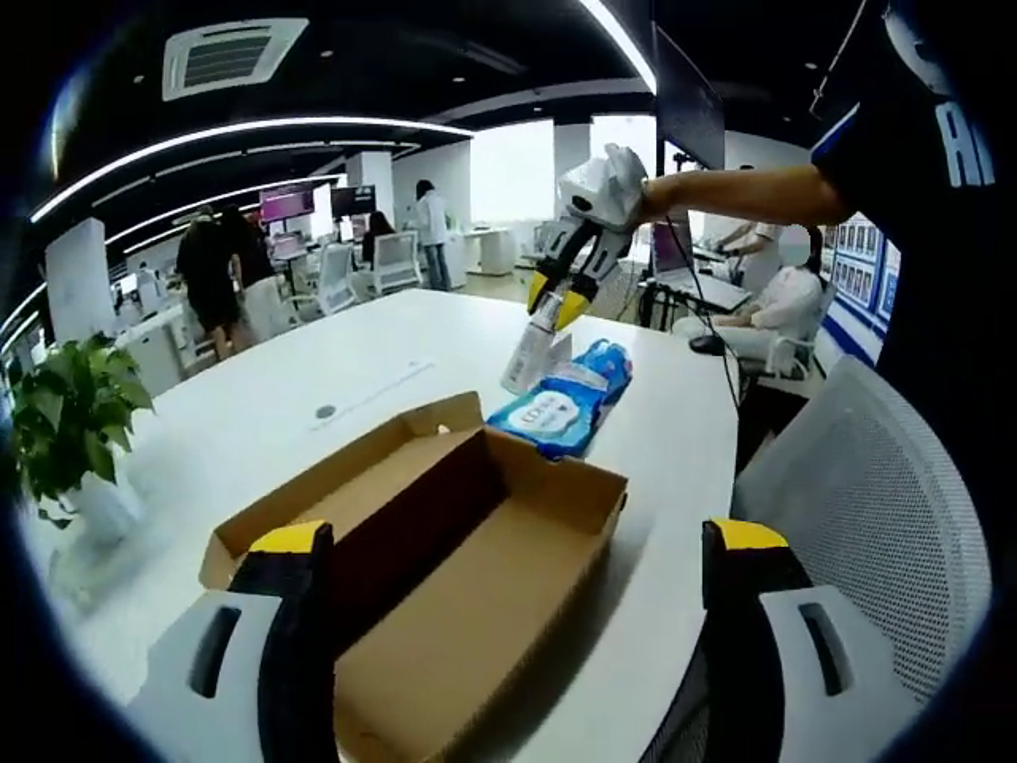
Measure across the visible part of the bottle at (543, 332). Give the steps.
Actual span ≈ 11.8 cm
Endpoints: (513, 393), (561, 297)
Span in pixels = √((561 - 513)² + (393 - 297)²) = 107 px
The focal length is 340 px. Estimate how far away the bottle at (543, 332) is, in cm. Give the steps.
Distance = focal length × actual span / span in pixels = 340 × 11.8 / 107 = 37.5 cm
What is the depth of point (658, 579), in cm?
25.8
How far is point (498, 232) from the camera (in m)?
4.663
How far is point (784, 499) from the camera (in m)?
0.251
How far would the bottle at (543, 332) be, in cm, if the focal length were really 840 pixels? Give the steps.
Distance = focal length × actual span / span in pixels = 840 × 11.8 / 107 = 92.6 cm
